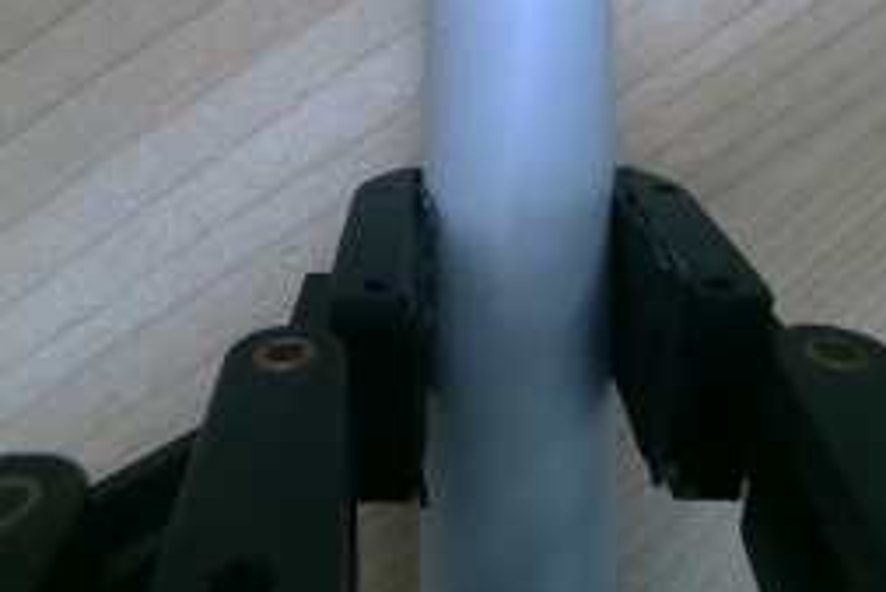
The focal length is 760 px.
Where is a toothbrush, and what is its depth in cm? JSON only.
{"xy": [520, 120], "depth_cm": 8.4}
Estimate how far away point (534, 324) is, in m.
0.085
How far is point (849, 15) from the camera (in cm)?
11.4
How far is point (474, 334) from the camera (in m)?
0.087
